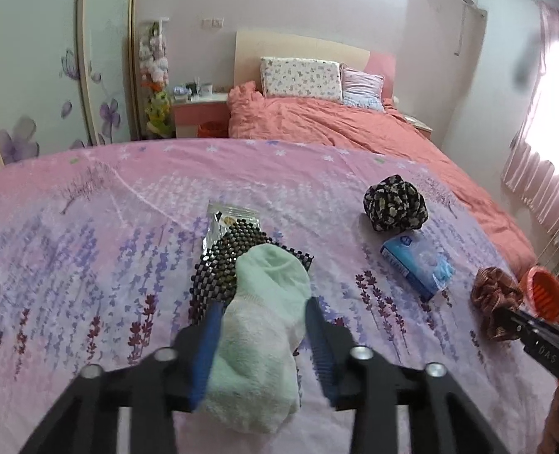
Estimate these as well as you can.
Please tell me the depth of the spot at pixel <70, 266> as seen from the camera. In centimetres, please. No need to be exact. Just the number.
18
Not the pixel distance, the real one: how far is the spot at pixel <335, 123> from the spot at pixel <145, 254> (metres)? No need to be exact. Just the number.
1.45
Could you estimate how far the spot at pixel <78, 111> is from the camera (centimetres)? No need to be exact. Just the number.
98
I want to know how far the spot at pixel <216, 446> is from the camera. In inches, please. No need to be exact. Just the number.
4
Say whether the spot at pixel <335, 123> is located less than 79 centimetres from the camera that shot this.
nope
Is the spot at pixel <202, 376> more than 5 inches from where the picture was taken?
nope
